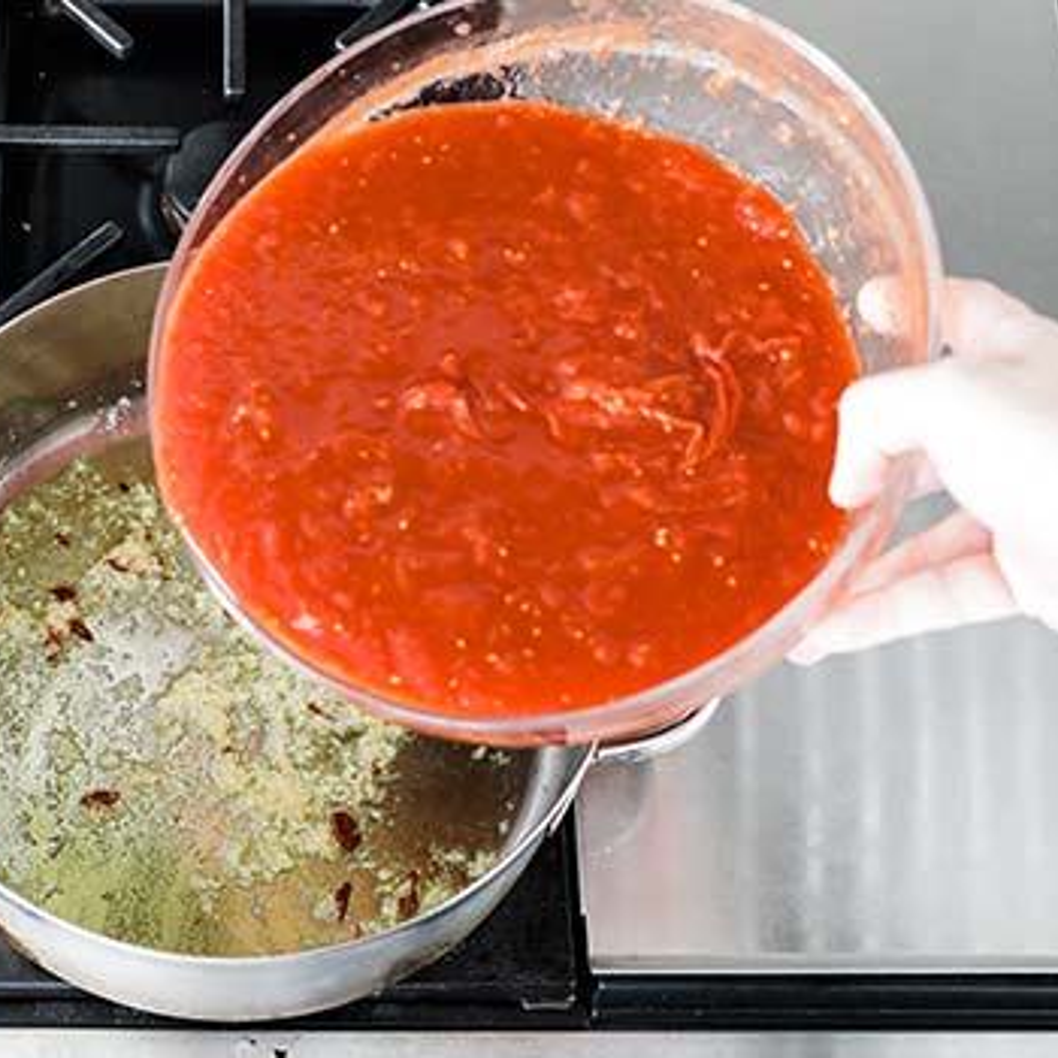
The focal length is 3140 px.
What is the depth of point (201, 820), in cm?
122.4
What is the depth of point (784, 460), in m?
1.004
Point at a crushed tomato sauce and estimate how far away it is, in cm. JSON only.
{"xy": [506, 406], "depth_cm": 99.8}
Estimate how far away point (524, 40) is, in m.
1.141
